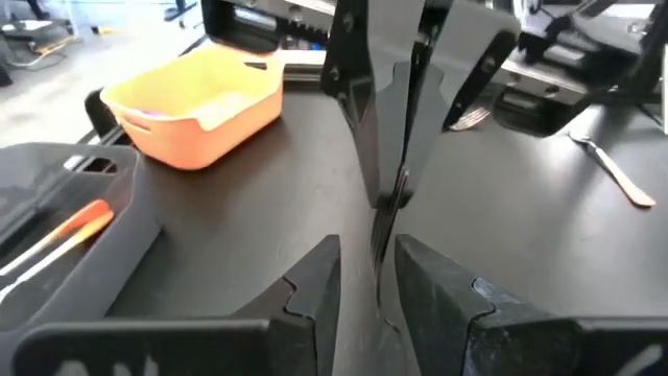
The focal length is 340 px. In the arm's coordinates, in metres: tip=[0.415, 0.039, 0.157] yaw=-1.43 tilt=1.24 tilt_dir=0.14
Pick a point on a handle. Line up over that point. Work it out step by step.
Handle: at (637, 194)
Spot straight below the gripper: below the image
Error right in the image ≈ 0.307 m
Error up in the image ≈ 0.200 m
Image right, in the arm's axes = (cos(yaw), sin(yaw)) = (cos(-1.43), sin(-1.43)) = (0.140, -0.990)
Image up, in the arm's axes = (-sin(yaw), cos(yaw)) = (0.990, 0.140)
Move = error right * image right + error up * image up = 0.307 * (0.140, -0.990) + 0.200 * (0.990, 0.140) = (0.241, -0.276) m
Target = tip + move = (0.415, 0.039) + (0.241, -0.276) = (0.656, -0.237) m
Distance to move = sqrt(0.241^2 + (-0.276)^2) = 0.366 m
Lined up before the move (within 0.02 m)? 0.366 >= 0.02, so no
